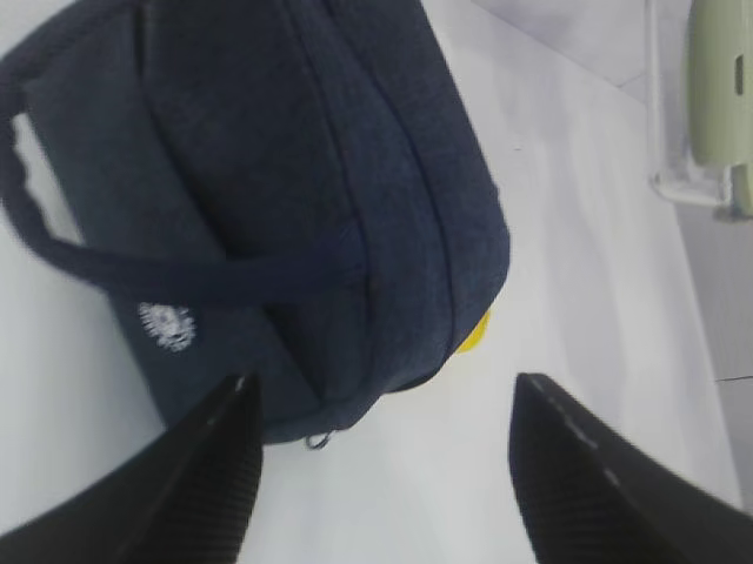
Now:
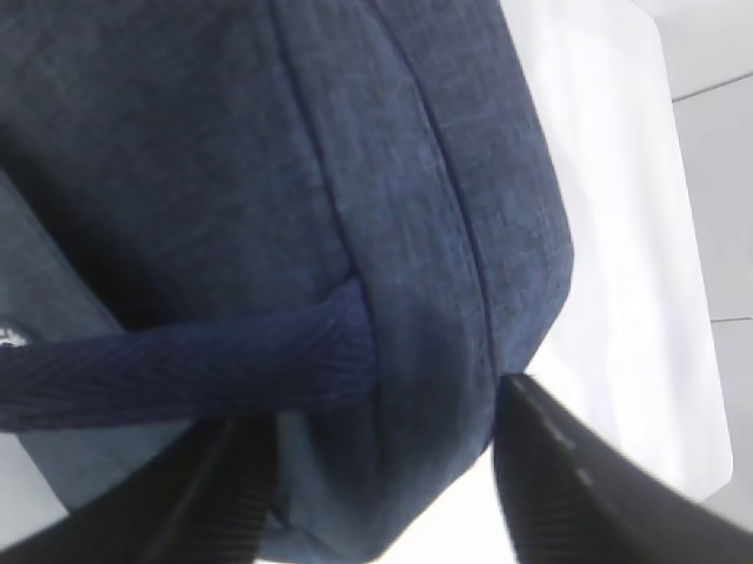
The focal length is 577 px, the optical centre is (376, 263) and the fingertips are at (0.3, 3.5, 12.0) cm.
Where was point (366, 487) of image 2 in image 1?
[360, 329]
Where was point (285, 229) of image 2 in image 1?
[321, 197]
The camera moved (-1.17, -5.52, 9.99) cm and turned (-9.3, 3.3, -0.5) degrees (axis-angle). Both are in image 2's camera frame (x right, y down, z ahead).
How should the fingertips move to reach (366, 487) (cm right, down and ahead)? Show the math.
Match in image 1: (360, 329)
Lens distortion: small
With the camera's turn undone = (360, 329) rotated by (9.3, -3.3, 0.5) degrees = (327, 235)
Disparity in y = 235 − 487 = -252 px
Pixels from centre = 235 − 263 = -28 px
Depth = (focal length × move down − pixels from centre × move ahead) / disparity = (577 × (-5.52) − (-28) × 9.99) / (-252) = (-3185.04 − (-279.72)) / (-252) = -2905.32 / (-252) = 11.5 cm
Right of the camera = (x − centre x) × depth / focal length = (366 − 376) × 11.5 / 577 = -0.2 cm
Down from the camera = (y − centre y) × depth / focal length = (487 − 263) × 11.5 / 577 = 4.5 cm
From the fingertips = (right, down, depth) − fingertips = (-0.2, 4.5, 11.5) − (0.3, 3.5, 12.0) = (-0.5, 1.0, -0.5) cm
Between the fingers? yes
